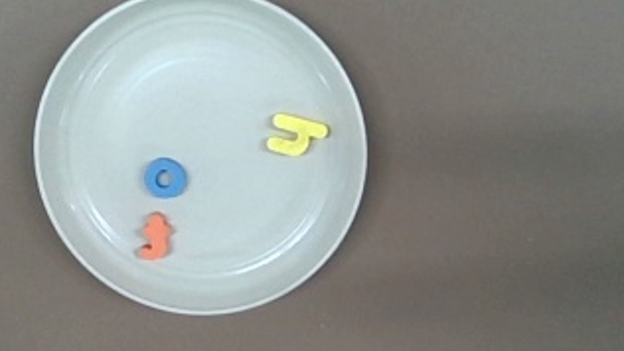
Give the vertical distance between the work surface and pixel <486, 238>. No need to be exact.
0 centimetres
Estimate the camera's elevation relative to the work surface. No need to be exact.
47 centimetres
